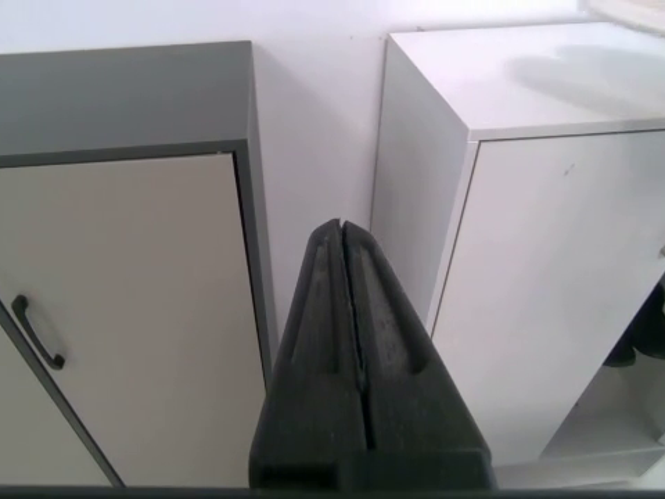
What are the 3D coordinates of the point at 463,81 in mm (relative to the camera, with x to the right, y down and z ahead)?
(131, -169, 458)

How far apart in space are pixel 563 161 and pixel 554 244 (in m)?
0.10

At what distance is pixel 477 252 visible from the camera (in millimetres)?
471

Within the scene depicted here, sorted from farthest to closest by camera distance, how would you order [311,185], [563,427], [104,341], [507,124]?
[563,427]
[311,185]
[104,341]
[507,124]

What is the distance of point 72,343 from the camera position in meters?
0.48

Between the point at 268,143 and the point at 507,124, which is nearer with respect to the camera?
the point at 507,124

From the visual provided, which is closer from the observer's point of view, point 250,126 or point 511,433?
point 250,126

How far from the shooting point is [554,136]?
39.5 centimetres

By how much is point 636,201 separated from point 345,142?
384mm

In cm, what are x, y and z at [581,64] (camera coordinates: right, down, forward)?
(26.5, -19.8, 49.4)

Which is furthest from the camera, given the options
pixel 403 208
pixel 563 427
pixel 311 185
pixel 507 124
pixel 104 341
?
pixel 563 427

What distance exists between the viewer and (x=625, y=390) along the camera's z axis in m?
0.93

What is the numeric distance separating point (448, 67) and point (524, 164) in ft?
0.50

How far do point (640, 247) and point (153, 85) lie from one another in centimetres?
54.4

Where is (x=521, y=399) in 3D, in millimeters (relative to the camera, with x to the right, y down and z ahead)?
(282, 225, 683)

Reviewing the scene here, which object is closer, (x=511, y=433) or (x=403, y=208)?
(x=403, y=208)

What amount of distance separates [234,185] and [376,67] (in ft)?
1.12

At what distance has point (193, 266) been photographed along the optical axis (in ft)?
1.43

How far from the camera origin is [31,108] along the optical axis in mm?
408

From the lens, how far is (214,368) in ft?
1.77

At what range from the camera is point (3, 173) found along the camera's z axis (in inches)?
13.69

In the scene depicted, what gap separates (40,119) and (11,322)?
216mm

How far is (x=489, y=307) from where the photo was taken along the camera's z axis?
53.1 centimetres
